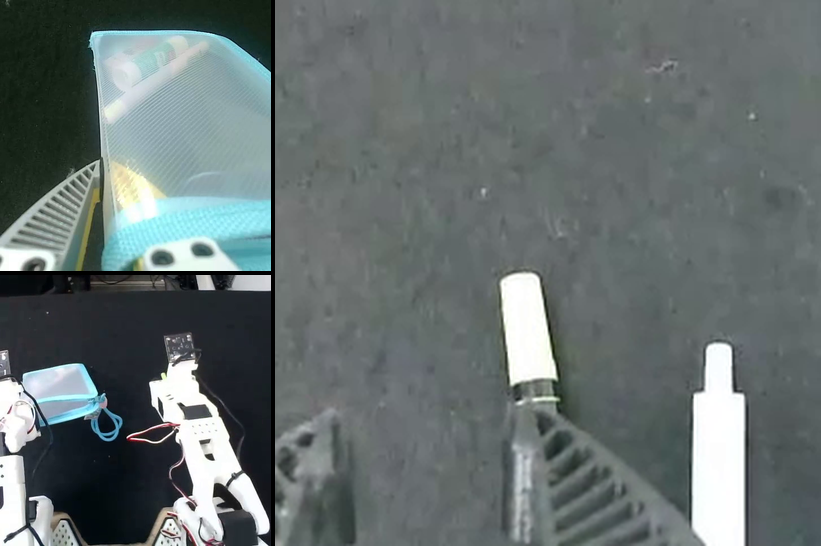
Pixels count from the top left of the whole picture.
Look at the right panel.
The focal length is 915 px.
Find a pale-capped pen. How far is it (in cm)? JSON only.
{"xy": [522, 336], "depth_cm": 20.6}
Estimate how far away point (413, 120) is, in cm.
22.9
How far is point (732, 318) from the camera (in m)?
0.212
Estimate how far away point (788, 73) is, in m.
0.232
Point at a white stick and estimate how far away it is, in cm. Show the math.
Location: (721, 457)
Edges: (692, 462), (742, 462)
Size in the image = 742 - 692 = 50 px
True size ≈ 1.0 cm
Distance = focal length · true size / size in the image = 915 · 1.0 / 50 = 18.3 cm
